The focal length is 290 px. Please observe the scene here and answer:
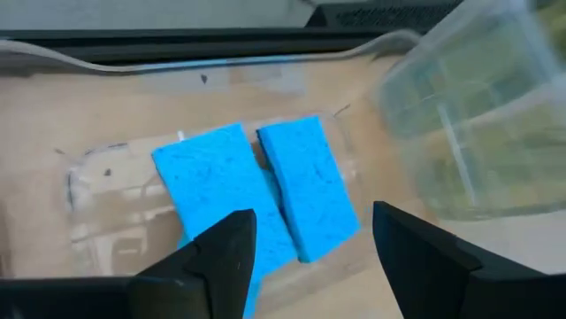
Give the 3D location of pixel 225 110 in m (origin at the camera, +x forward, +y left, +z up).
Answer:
(0.232, 0.049, 0.042)

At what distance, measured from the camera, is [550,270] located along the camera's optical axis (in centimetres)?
21.7

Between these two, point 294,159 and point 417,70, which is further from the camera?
point 417,70

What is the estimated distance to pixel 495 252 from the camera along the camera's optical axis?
0.252 m

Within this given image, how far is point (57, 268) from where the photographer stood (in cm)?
17.1

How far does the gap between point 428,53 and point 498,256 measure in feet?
0.658

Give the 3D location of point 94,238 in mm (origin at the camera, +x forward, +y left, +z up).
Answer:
(181, 122, -49)

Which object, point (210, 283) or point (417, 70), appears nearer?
point (210, 283)

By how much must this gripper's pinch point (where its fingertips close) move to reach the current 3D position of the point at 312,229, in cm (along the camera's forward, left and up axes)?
(9.9, -1.0, -3.0)

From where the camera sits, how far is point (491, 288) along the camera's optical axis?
0.169 feet

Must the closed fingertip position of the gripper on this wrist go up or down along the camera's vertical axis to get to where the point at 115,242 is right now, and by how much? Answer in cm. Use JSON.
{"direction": "down", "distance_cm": 3.3}

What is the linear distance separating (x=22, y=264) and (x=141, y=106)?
0.389ft

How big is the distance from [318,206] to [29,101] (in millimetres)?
205

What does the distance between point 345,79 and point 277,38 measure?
79 mm

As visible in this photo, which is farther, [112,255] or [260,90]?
[260,90]

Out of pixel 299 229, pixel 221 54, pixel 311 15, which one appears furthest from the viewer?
pixel 311 15

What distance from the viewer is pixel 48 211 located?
0.573ft

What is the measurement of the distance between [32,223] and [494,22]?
0.304 meters

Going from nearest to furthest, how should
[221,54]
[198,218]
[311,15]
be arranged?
1. [198,218]
2. [221,54]
3. [311,15]

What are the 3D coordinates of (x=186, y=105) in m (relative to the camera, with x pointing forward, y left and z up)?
(0.221, 0.076, 0.043)

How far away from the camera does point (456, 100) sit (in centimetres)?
22.1

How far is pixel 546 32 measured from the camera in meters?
0.182

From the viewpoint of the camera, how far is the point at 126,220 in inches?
7.49

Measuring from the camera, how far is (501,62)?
7.05 inches

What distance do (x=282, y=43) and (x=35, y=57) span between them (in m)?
0.175

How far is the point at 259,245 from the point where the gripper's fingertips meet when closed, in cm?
8.8

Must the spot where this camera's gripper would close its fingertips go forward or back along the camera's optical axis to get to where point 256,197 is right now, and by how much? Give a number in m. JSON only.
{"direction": "forward", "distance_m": 0.082}
